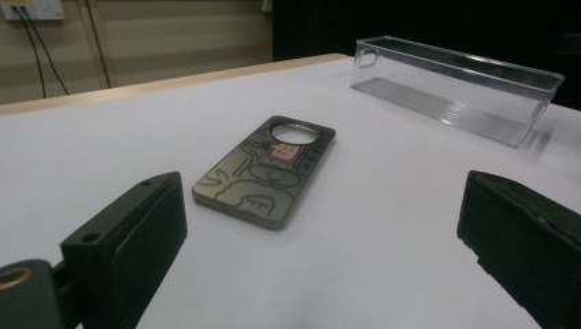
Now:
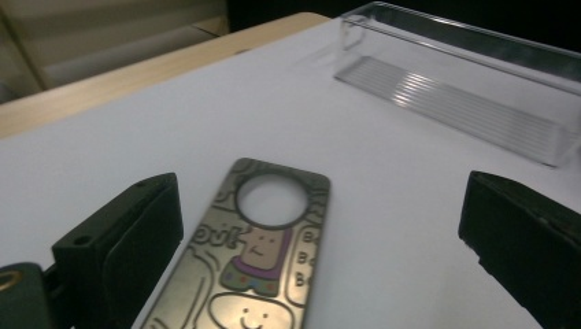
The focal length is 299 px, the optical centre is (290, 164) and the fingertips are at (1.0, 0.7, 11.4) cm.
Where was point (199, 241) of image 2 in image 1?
[245, 145]
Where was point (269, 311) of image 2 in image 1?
[285, 175]
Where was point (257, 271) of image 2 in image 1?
[280, 159]
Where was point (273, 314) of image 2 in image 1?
[287, 176]
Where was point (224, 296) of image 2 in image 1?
[258, 166]
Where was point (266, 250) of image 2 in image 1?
[287, 152]
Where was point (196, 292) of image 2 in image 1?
[242, 163]
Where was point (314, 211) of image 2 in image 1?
[321, 141]
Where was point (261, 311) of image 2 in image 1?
[280, 174]
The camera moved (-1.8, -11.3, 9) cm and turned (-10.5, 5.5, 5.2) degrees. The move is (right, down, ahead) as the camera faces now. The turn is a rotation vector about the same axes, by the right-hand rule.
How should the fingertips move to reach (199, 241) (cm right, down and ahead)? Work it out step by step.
Same point in image 1: (245, 145)
Lens distortion: small
Without the rotation = (245, 145) rotated by (10.5, -5.5, -5.2) degrees = (209, 94)
Shift in y = 94 - 241 = -147 px
Pixels from centre = 94 - 164 = -70 px
Depth = (focal length · move down - pixels from centre · move ahead) / shift = (299 · (-11.3) - (-70) · 9) / (-147) = (-3378.7 - (-630)) / (-147) = -2748.7 / (-147) = 18.7 cm
Right of the camera = (x - centre x) · depth / focal length = (199 - 290) · 18.7 / 299 = -5.7 cm
Down from the camera = (y - centre y) · depth / focal length = (241 - 164) · 18.7 / 299 = 4.8 cm
Offset = (right, down, depth) - fingertips = (-5.7, 4.8, 18.7) - (1.0, 0.7, 11.4) = (-6.7, 4.1, 7.3) cm
Between the fingers? no
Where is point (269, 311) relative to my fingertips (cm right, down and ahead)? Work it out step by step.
Same point in image 1: (285, 175)
Lens distortion: small
Without the rotation = (285, 175) rotated by (10.5, -5.5, -5.2) degrees = (254, 122)
Shift in y = 122 - 311 = -189 px
Pixels from centre = 122 - 164 = -42 px
Depth = (focal length · move down - pixels from centre · move ahead) / shift = (299 · (-11.3) - (-42) · 9) / (-189) = (-3378.7 - (-378)) / (-189) = -3000.7 / (-189) = 15.9 cm
Right of the camera = (x - centre x) · depth / focal length = (269 - 290) · 15.9 / 299 = -1.1 cm
Down from the camera = (y - centre y) · depth / focal length = (311 - 164) · 15.9 / 299 = 7.8 cm
Offset = (right, down, depth) - fingertips = (-1.1, 7.8, 15.9) - (1.0, 0.7, 11.4) = (-2.1, 7.1, 4.5) cm
Between the fingers? no
